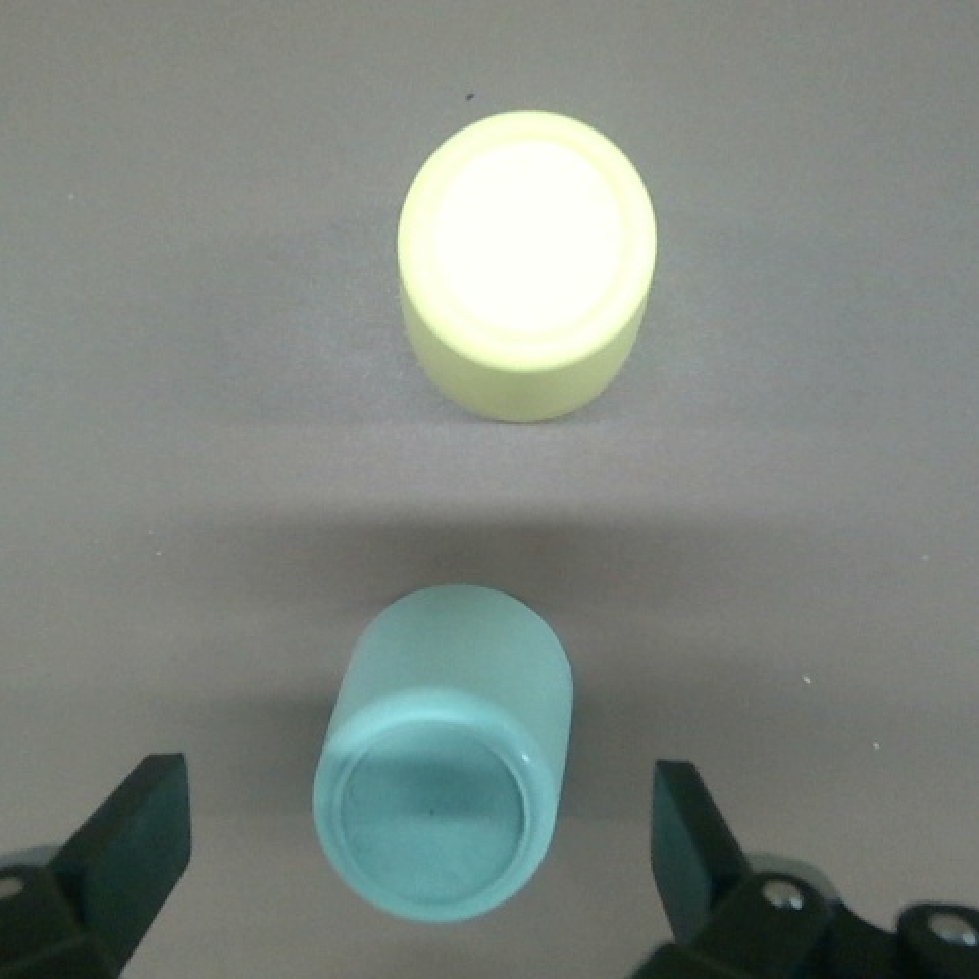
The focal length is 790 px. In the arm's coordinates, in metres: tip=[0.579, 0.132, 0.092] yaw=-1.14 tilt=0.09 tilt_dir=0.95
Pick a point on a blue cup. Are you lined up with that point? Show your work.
Blue cup: at (437, 794)
Spot straight below the gripper: (434, 755)
Error right in the image: about 0.000 m
Error up in the image: about -0.010 m
Image right, in the arm's axes = (cos(yaw), sin(yaw)) = (cos(-1.14), sin(-1.14)) = (0.418, -0.909)
Image up, in the arm's axes = (-sin(yaw), cos(yaw)) = (0.909, 0.418)
Move = error right * image right + error up * image up = 0.000 * (0.418, -0.909) + (-0.010) * (0.909, 0.418) = (-0.009, -0.004) m
New position = tip + move = (0.579, 0.132) + (-0.009, -0.004) = (0.570, 0.128) m
Length of the move = sqrt((-0.009)^2 + (-0.004)^2) = 0.010 m
Lined up (within 0.02 m)? 0.010 < 0.02, so yes
